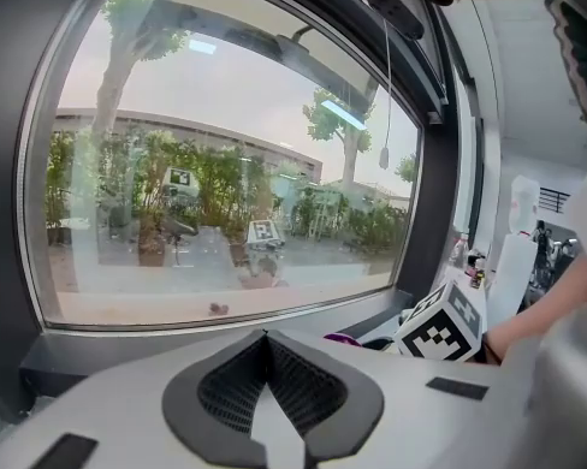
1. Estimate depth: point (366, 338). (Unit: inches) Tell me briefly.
Approximately 14.5 in.
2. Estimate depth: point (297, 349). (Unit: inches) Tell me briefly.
That's 3.0 in.
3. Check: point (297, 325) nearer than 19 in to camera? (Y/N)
Y
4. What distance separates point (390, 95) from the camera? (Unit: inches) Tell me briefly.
17.4 in from the camera.
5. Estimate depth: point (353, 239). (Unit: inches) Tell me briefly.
Maybe 17.1 in.
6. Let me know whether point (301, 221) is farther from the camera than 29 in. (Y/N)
N
